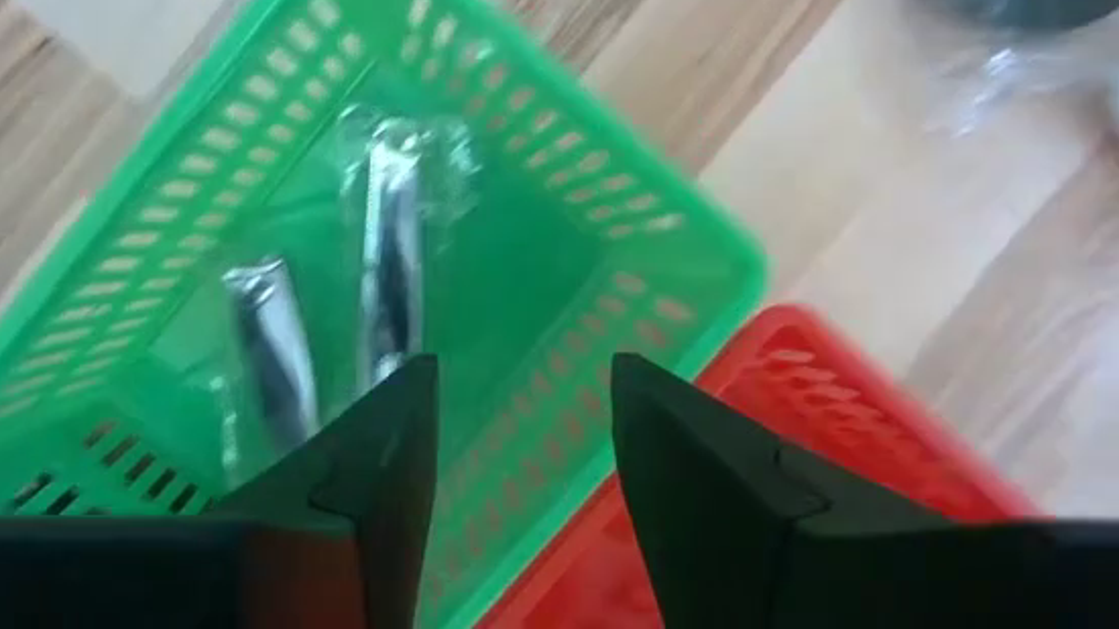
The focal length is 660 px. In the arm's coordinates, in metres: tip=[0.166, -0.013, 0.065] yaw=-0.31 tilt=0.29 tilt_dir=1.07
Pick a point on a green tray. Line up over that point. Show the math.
Green tray: pixel (127, 355)
Spot straight below the gripper: (495, 319)
Offset right in the picture ≈ -0.097 m
Offset up in the picture ≈ -0.007 m
Picture right, in the arm's axes = (cos(yaw), sin(yaw)) = (cos(-0.31), sin(-0.31)) = (0.952, -0.305)
Picture up, in the arm's axes = (-sin(yaw), cos(yaw)) = (0.305, 0.952)
Move = offset right × picture right + offset up × picture up = -0.097 × (0.952, -0.305) + (-0.007) × (0.305, 0.952) = (-0.094, 0.023) m
Goal = tip + move = (0.166, -0.013) + (-0.094, 0.023) = (0.072, 0.010) m
Distance to move = √((-0.094)² + 0.023²) = 0.097 m
Lined up already (within 0.02 m)? 0.097 ≥ 0.02, so no
